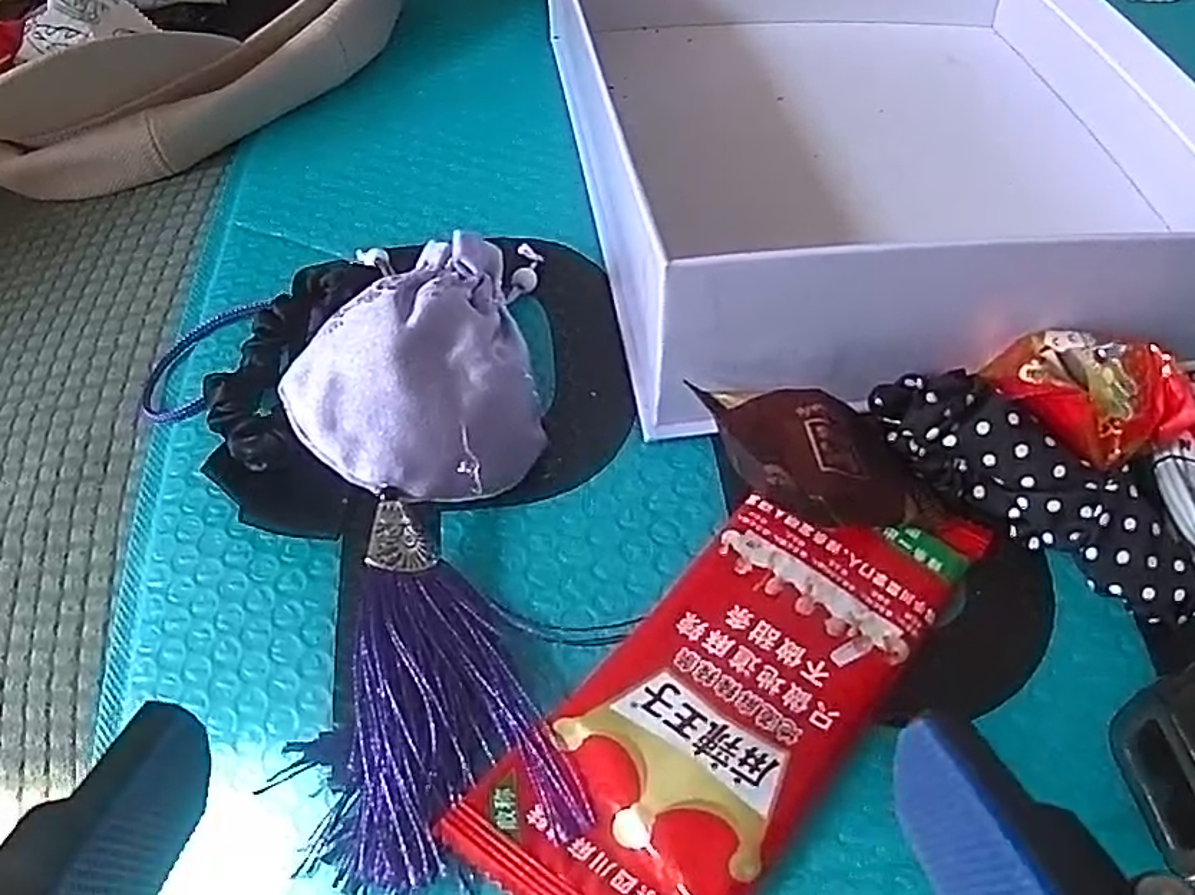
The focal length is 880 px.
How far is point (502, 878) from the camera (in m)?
0.161
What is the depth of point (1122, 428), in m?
0.192
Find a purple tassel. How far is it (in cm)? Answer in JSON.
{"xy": [442, 704], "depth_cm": 18.0}
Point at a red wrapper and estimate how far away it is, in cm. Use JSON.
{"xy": [706, 737], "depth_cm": 17.2}
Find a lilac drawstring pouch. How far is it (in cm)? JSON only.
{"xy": [411, 395], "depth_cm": 20.5}
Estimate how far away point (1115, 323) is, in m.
0.212
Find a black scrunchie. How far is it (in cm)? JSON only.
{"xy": [984, 452], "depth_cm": 19.8}
